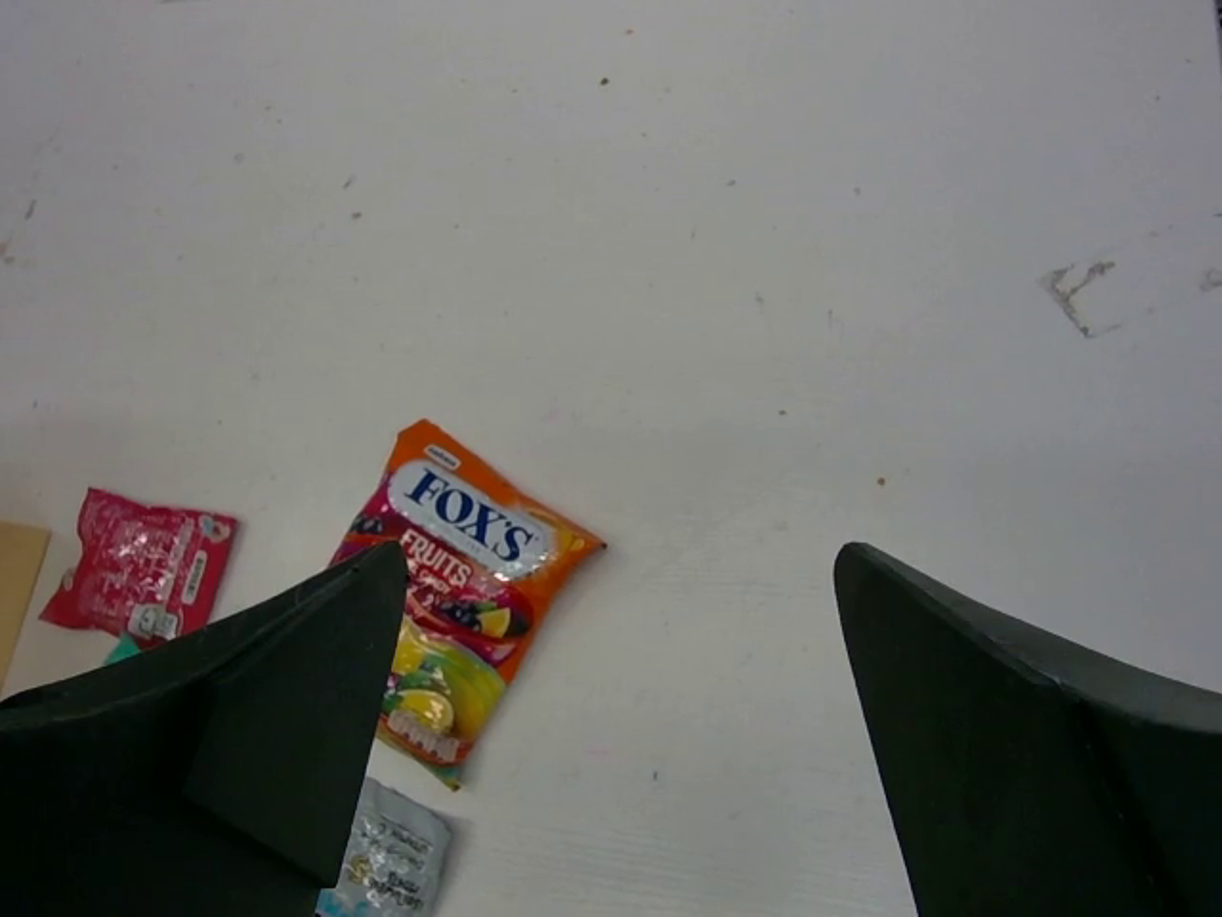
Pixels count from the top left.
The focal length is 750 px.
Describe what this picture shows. A gripper with two black fingers is held over a scuffed white surface, with an orange and red Fox's fruit candy bag, a pinkish-red packet, a silvery packet and a tan object toward the left.
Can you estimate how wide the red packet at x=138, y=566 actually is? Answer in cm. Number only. 9
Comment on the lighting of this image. The lighting is rather dim, with the white surface looking greyish and the gripper fingers very dark.
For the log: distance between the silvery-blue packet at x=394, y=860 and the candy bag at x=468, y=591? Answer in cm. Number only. 15
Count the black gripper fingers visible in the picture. There are two black gripper fingers.
